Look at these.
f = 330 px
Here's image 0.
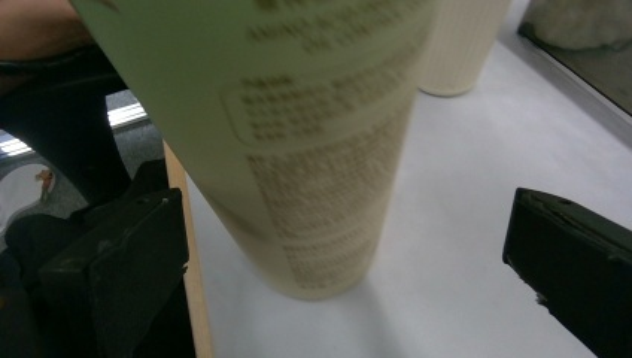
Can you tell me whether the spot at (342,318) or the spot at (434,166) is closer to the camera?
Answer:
The spot at (342,318).
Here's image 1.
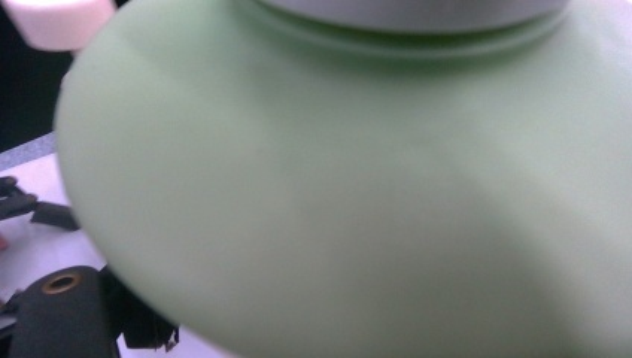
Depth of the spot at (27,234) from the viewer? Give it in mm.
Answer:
318 mm.
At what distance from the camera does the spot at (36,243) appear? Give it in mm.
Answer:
313 mm.
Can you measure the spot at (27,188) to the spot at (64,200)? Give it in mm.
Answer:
50 mm.
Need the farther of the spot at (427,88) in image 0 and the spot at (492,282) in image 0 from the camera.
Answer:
The spot at (427,88) in image 0.
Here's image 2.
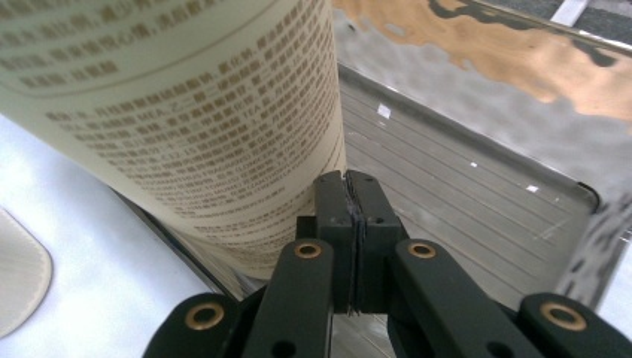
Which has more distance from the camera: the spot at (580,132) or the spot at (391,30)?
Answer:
The spot at (391,30).
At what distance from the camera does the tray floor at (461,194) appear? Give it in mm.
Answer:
176 mm.
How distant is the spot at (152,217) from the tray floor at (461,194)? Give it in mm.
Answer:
178 mm.
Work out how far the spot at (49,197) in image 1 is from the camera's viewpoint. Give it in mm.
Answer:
348 mm.
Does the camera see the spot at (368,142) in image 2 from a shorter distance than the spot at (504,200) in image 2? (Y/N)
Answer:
N.
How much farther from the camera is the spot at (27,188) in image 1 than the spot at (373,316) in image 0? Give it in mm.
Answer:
184 mm.
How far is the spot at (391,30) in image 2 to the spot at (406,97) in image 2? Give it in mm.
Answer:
46 mm.
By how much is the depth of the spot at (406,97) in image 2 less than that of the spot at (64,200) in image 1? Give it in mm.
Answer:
137 mm.
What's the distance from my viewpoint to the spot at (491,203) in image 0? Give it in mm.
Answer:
201 mm.
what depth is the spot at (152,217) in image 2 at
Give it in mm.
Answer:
194 mm.
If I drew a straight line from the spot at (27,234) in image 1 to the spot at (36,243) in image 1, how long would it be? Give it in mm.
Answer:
17 mm.
